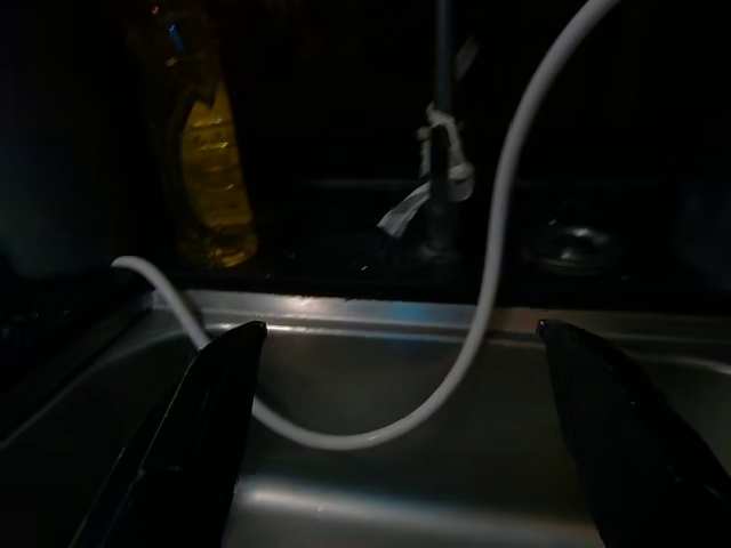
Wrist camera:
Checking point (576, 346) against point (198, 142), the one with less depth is point (576, 346).
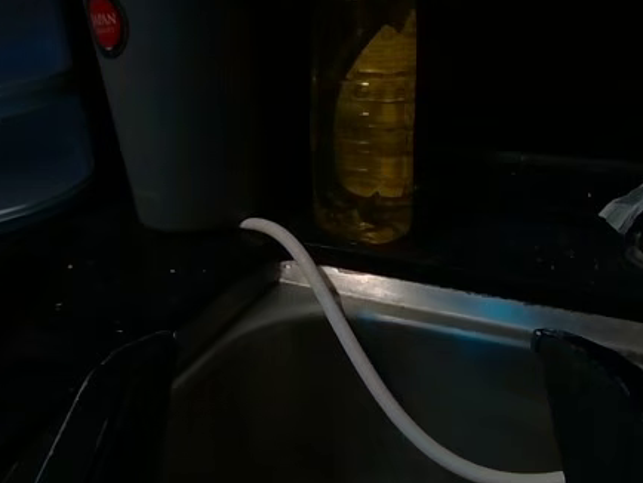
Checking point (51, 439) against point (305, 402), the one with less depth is point (51, 439).
